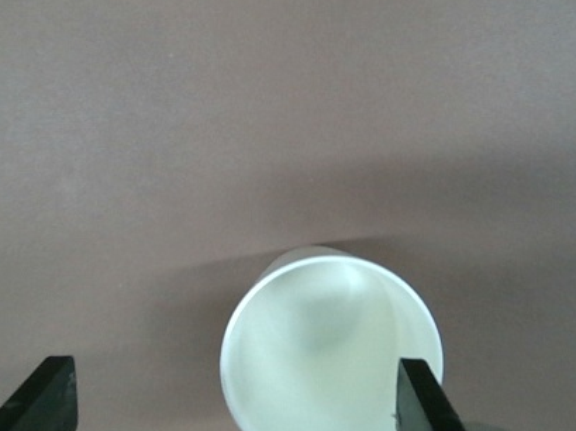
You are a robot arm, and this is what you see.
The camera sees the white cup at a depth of 11 inches.
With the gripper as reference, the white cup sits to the right.
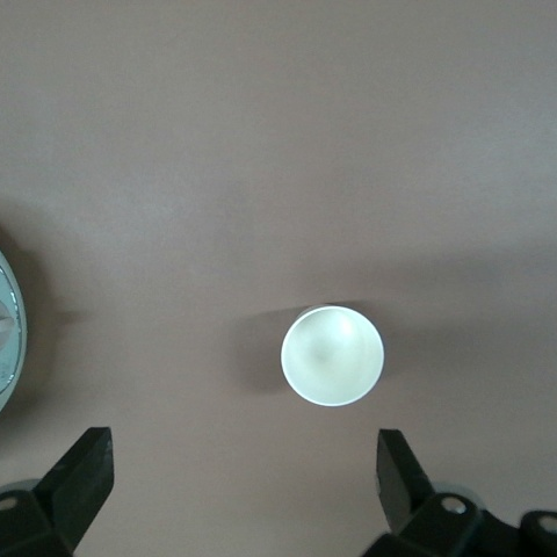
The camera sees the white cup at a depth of 16 inches.
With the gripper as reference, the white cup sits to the right.
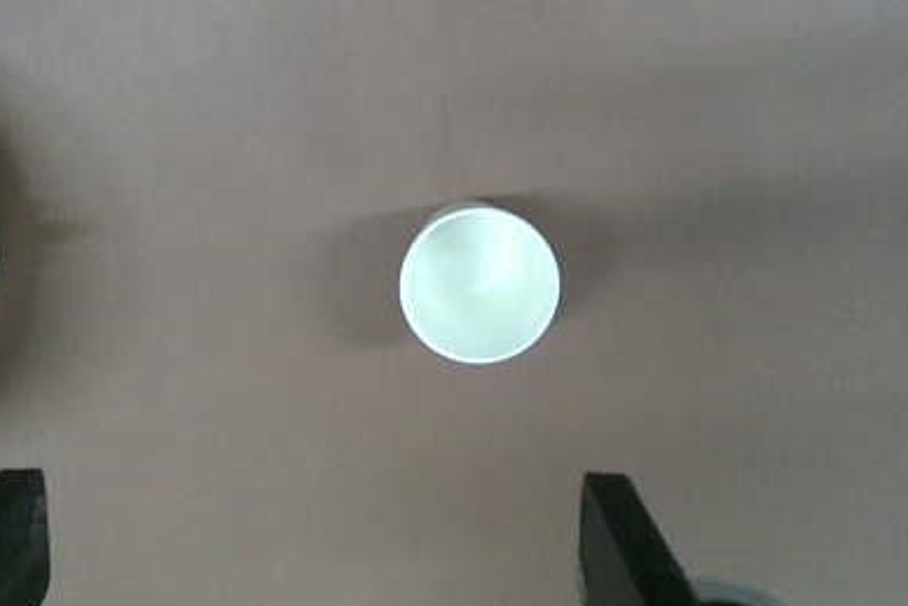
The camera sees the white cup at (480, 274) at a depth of 20 inches.
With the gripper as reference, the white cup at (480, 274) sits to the right.
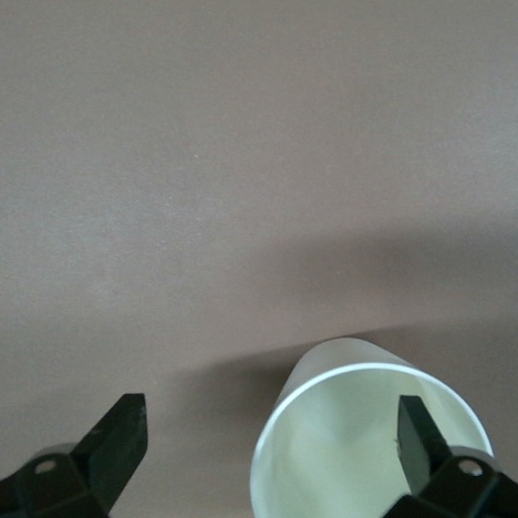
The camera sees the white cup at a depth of 8 inches.
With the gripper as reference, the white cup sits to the right.
